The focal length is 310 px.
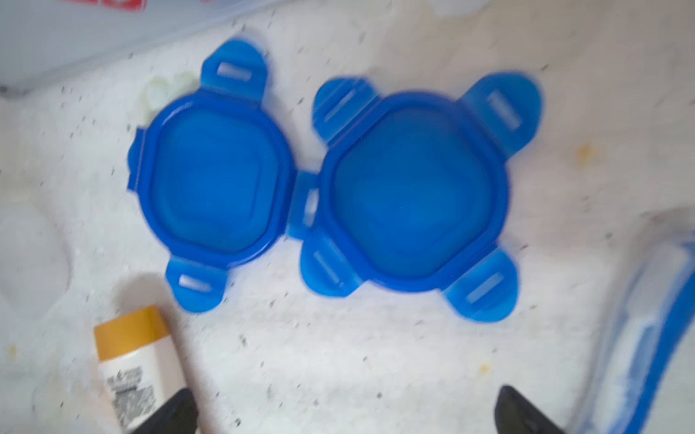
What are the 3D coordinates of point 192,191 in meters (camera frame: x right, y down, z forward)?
(-0.083, -0.013, 0.163)

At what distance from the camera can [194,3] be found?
0.484ft

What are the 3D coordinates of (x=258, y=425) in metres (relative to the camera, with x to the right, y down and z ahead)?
(-0.051, 0.112, 0.172)

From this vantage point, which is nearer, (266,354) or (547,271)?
(547,271)

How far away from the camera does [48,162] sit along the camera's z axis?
192mm

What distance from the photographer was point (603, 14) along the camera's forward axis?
0.14 meters

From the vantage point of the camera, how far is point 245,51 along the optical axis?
0.517ft

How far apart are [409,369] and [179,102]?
174mm

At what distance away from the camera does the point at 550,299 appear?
0.469 feet

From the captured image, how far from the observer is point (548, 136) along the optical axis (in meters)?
0.14

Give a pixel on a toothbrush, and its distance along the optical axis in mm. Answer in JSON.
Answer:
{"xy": [654, 342], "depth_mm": 125}

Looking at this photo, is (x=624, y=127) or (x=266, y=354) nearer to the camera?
(x=624, y=127)

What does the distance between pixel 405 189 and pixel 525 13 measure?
9.1 cm

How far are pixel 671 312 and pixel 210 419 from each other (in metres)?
0.23

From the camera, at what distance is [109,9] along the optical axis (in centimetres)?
14.0

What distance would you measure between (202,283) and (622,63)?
0.22 meters

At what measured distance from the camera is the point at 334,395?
6.45 inches

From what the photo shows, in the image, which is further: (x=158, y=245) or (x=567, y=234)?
(x=158, y=245)
